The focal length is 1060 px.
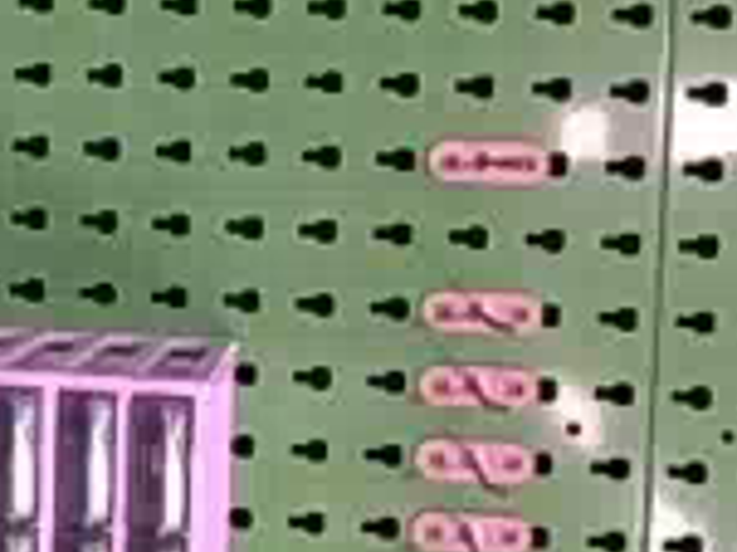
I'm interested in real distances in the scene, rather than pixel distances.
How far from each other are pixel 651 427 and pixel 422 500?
158 mm

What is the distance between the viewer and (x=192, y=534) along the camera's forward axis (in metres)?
0.569

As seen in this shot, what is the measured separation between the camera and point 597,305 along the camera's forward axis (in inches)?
28.39

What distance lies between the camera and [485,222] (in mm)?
712

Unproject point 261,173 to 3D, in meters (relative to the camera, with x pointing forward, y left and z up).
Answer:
(0.703, 0.073, 0.069)

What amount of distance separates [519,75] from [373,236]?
14.3cm

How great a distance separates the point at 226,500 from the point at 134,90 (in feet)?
0.933

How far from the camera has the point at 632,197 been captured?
715 mm

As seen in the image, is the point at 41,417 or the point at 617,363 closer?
the point at 41,417

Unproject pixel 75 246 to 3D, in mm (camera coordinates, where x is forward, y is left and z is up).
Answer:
(703, 201, 20)

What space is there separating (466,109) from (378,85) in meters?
0.060

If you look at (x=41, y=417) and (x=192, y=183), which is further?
(x=192, y=183)

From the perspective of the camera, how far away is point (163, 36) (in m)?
0.691

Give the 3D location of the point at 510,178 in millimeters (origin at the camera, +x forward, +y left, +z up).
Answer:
(710, -91, 65)

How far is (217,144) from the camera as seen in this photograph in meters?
0.700

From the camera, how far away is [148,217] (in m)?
0.703

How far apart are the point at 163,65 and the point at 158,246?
12.2cm

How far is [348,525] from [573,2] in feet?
1.239

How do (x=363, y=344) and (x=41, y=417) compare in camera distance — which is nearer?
(x=41, y=417)

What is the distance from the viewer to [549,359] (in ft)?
2.375

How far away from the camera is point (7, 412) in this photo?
571 mm
